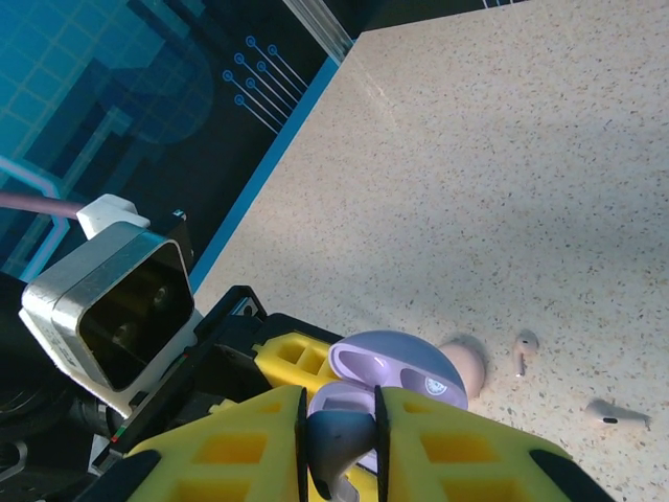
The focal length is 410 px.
the spot at (100, 136) depth estimate (centimeters): 61.6
spatial distance the spot at (651, 72) to the spot at (466, 172) (centimeters): 17.8
Distance (the spot at (100, 136), the spot at (184, 149)) (centimeters): 12.6
